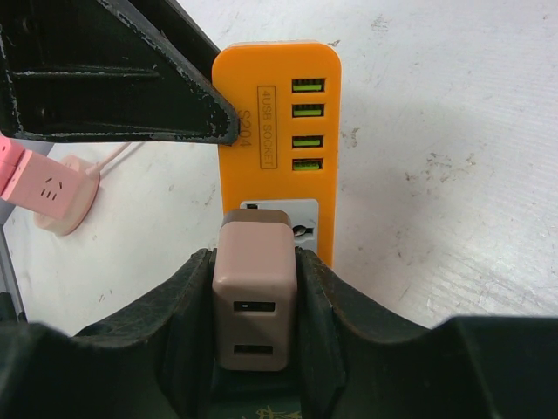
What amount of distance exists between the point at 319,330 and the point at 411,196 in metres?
0.159

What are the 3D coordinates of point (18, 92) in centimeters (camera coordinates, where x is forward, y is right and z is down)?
(12.8, -9.2, -4.1)

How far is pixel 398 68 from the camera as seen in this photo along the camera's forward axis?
265mm

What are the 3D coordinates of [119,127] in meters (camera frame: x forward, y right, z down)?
(0.143, -0.062, -0.032)

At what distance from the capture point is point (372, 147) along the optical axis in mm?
253

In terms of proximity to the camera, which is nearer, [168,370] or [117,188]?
[168,370]

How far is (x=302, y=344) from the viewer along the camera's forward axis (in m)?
0.119

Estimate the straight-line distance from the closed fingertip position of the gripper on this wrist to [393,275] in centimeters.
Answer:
10.0

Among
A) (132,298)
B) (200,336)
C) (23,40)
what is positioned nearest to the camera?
(200,336)

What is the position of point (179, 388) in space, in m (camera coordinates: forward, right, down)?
(0.077, -0.021, 0.037)

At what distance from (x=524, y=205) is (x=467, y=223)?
0.027m

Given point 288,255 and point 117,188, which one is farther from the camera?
point 117,188

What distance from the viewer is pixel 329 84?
0.468 feet

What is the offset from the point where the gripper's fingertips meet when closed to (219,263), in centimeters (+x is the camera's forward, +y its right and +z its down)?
(-3.2, -0.9, -0.1)

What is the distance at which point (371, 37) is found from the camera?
0.954 ft

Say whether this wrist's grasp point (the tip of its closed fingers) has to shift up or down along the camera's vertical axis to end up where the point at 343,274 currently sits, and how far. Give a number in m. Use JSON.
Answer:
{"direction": "down", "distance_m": 0.021}

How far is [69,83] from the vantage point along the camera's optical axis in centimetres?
13.7

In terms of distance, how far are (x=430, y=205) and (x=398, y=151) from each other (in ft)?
0.142

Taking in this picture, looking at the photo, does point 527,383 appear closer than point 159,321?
Yes

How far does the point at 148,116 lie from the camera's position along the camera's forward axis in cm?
14.1

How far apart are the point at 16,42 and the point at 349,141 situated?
0.199m

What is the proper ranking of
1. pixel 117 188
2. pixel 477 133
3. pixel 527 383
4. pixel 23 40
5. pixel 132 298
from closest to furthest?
pixel 527 383
pixel 23 40
pixel 477 133
pixel 132 298
pixel 117 188

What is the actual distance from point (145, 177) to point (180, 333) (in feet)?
1.164

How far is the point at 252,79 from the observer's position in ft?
0.462

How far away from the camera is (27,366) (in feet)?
0.107

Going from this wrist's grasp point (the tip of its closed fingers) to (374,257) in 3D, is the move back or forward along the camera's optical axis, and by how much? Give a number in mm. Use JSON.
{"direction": "forward", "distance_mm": 75}

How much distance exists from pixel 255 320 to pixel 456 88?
198 mm
